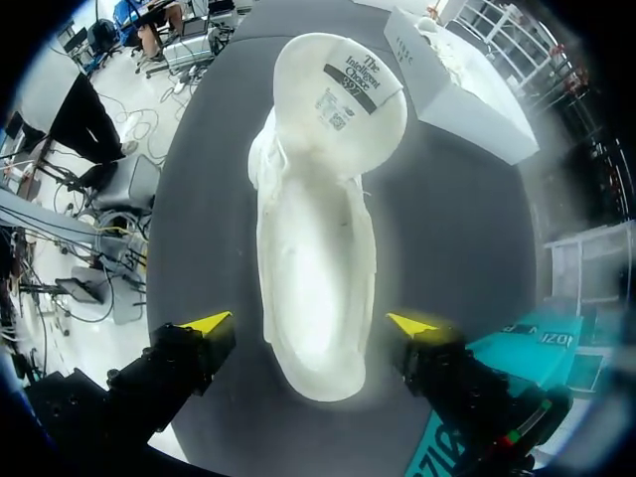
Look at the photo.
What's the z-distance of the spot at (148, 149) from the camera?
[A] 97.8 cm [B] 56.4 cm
A

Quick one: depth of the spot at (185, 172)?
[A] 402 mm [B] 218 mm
B

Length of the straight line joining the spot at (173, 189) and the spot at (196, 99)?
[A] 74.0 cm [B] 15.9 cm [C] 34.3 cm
B

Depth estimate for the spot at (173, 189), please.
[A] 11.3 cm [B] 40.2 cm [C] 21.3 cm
C

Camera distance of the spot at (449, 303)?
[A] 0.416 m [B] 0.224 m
B

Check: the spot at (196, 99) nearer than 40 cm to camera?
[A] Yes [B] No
A

